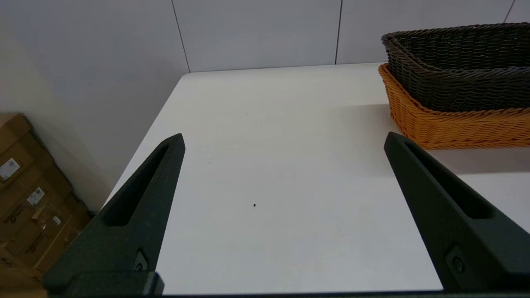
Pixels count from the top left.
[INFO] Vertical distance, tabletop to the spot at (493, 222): 229 millimeters
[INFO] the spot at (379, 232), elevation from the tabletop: 0 millimeters
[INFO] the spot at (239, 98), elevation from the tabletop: 0 millimeters
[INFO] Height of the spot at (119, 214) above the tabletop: 229 millimeters
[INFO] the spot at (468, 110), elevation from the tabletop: 83 millimeters
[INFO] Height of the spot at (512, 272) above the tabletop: 229 millimeters
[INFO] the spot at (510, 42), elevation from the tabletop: 119 millimeters
